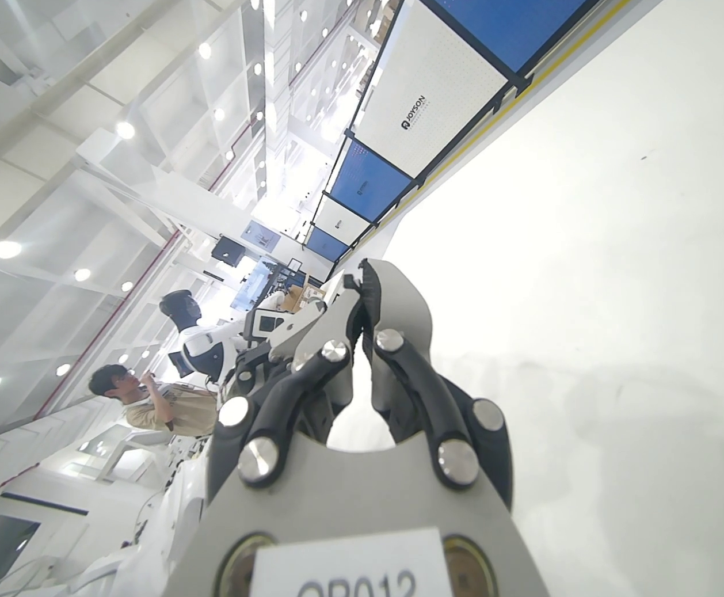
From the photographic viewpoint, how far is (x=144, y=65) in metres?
3.657

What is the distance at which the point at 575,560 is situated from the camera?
130mm

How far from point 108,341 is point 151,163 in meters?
3.586

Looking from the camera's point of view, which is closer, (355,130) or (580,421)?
(580,421)

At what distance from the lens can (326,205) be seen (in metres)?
4.242

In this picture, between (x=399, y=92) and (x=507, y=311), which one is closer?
(x=507, y=311)

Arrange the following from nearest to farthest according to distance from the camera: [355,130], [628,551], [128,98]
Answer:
[628,551] → [355,130] → [128,98]

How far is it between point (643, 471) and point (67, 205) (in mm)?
6263

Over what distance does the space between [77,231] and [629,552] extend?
647.5cm

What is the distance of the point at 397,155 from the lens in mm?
2804

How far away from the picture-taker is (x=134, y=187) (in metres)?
4.212

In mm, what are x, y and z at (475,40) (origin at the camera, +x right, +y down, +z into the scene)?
(804, -1806, 1672)

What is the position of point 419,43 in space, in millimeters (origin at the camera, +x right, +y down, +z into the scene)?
(442, -1920, 1809)

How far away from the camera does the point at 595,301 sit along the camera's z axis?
174 millimetres

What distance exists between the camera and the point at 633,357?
143 mm

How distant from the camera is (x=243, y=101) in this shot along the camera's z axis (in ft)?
16.984

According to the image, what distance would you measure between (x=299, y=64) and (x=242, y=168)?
8.456 ft
